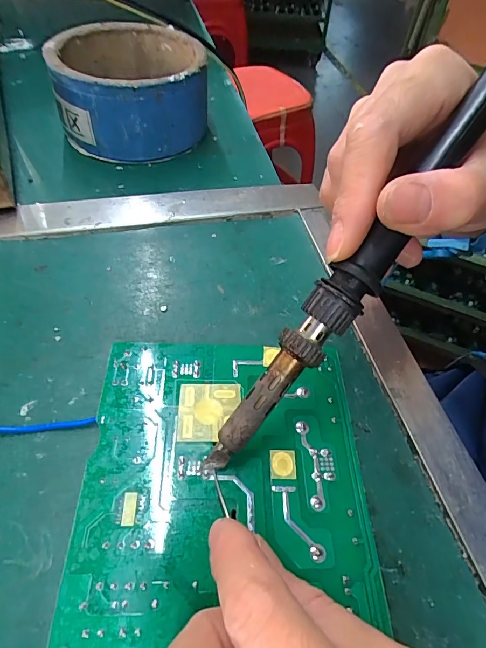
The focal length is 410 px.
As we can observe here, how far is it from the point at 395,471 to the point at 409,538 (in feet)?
0.093

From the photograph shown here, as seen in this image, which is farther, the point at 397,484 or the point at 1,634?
the point at 397,484

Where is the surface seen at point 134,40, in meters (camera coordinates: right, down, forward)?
(-0.094, -0.246, 0.352)

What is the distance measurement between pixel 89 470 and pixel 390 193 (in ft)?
0.502

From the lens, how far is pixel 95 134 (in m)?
0.310

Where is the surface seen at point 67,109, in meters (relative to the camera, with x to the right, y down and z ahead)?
(-0.133, -0.162, 0.307)

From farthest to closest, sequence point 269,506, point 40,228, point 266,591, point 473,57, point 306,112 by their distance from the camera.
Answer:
point 306,112
point 473,57
point 40,228
point 269,506
point 266,591

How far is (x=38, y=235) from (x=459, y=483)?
0.285m

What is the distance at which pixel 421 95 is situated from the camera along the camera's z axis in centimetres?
14.3

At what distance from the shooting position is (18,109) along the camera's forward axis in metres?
0.371

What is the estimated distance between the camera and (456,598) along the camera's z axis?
16.3 cm

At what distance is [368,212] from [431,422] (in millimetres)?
120

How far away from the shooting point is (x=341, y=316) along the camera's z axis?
5.90 inches

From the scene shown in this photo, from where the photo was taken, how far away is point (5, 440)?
0.192 meters

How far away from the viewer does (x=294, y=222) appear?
0.301 meters

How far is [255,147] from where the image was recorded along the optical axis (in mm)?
358

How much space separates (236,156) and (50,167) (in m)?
0.150

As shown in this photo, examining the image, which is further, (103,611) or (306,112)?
(306,112)

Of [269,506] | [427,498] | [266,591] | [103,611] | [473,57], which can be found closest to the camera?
[266,591]

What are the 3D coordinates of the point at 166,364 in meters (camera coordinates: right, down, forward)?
(-0.037, 0.020, 0.195)

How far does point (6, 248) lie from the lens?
0.266 metres

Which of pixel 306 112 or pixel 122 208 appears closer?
pixel 122 208

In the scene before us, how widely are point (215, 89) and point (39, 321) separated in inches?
12.21
